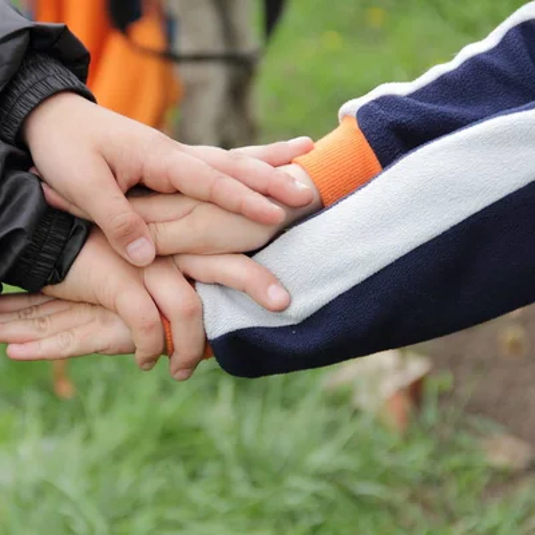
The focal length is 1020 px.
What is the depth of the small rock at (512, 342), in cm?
304.9
